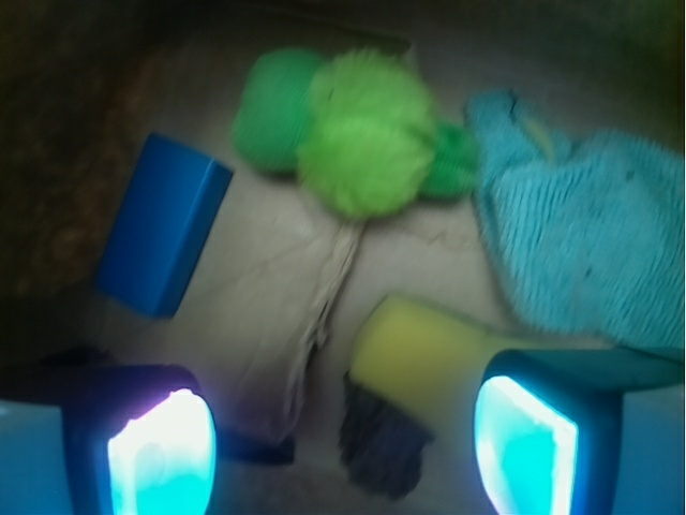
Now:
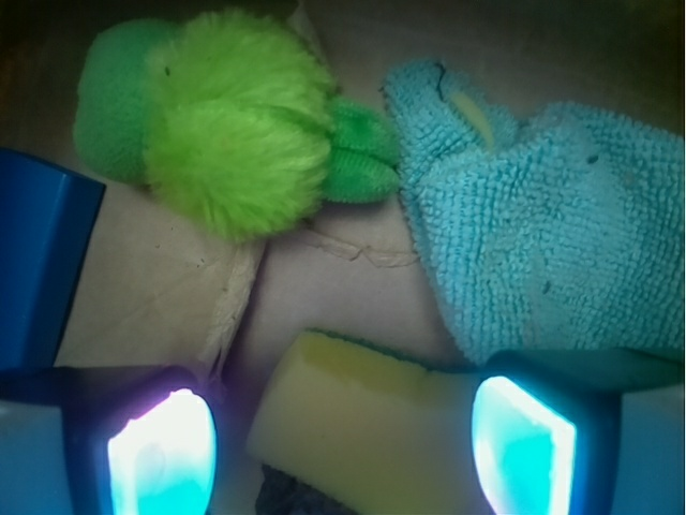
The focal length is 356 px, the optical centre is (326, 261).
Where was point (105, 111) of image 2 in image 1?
[269, 115]
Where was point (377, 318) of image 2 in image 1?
[447, 290]
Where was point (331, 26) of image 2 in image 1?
[426, 56]
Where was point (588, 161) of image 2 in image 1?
[627, 176]
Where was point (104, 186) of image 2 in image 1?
[234, 170]
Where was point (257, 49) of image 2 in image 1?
[392, 81]
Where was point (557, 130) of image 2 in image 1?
[604, 150]
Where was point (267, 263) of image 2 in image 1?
[362, 240]
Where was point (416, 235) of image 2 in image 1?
[486, 226]
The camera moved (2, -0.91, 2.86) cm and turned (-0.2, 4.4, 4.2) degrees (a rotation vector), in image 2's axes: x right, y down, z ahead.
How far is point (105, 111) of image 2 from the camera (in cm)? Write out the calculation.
Match in image 1: (269, 115)
Lens distortion: too large to triangulate
Depth by eye: about 7.4 cm
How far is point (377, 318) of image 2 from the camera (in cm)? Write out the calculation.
Match in image 1: (447, 290)
Lens distortion: small
Without the rotation = (447, 290) rotated by (0.2, -4.4, -4.2) degrees = (419, 280)
Shift in x = 419 - 377 = 42 px
Pixels from centre = 419 - 326 = 93 px
Depth = (focal length * move right - pixels from centre * move ahead) / shift = (356 * 2 - 93 * 2.86) / 42 = (712 - 265.98) / 42 = 446.02 / 42 = 10.6 cm
